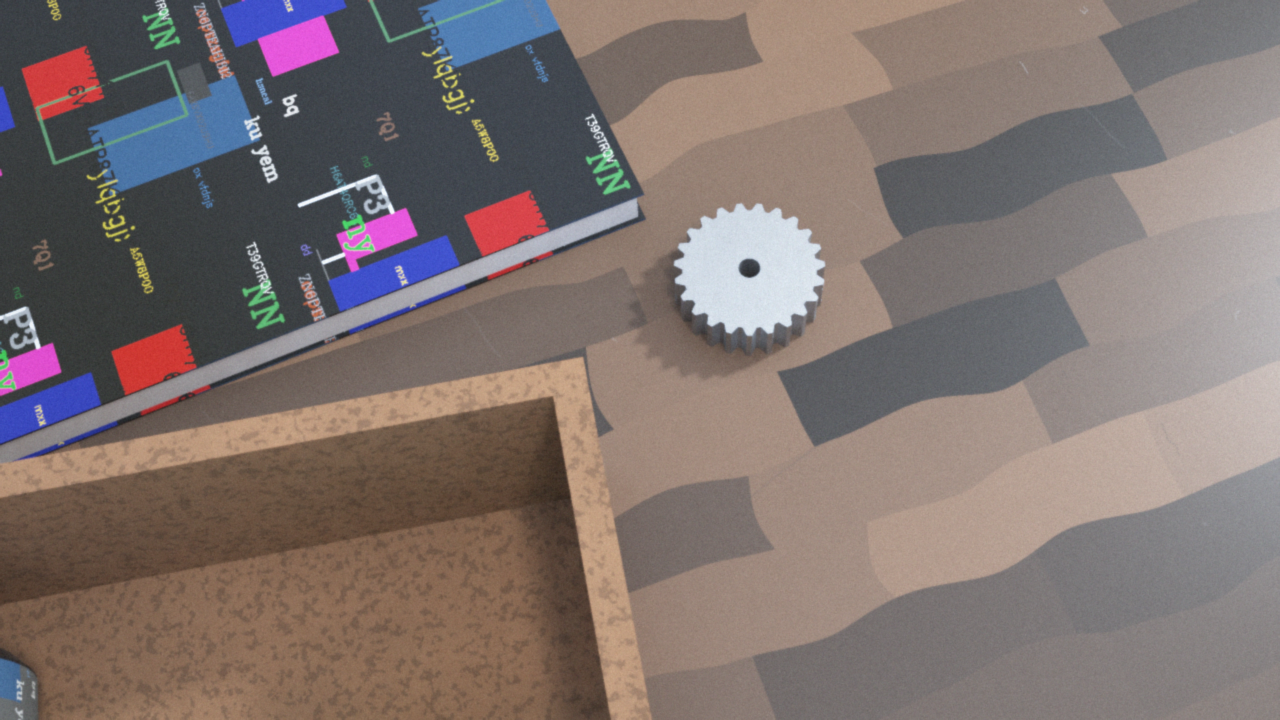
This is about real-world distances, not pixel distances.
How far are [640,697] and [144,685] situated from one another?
160 millimetres

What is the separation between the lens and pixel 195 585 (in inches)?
18.12

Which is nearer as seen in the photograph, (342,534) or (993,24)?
(342,534)

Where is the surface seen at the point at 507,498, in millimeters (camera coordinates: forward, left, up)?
(459, 38, -40)

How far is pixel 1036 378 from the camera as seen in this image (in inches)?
18.98

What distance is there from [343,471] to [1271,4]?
0.347 m

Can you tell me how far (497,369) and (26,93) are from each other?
0.600ft

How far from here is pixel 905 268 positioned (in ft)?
1.640

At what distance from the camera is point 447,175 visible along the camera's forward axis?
1.647 feet

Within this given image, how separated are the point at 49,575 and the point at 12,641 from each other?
0.99 inches

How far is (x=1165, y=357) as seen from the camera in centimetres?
48.4

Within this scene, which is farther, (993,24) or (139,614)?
(993,24)

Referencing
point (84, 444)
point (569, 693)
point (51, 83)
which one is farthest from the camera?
point (51, 83)

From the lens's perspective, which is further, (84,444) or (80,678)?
(84,444)

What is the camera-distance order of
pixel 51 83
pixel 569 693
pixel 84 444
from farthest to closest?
pixel 51 83, pixel 84 444, pixel 569 693

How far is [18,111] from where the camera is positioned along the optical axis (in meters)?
0.518

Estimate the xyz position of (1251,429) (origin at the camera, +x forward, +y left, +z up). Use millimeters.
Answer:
(472, -180, -21)

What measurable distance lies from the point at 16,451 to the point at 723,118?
0.244 m

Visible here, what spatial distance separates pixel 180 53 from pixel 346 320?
113 millimetres

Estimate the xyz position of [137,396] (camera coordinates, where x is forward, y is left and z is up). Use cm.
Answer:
(47.9, 15.0, -1.1)

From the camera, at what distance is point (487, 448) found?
0.425m

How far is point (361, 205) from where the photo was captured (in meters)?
0.498

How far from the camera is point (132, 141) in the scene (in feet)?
1.679
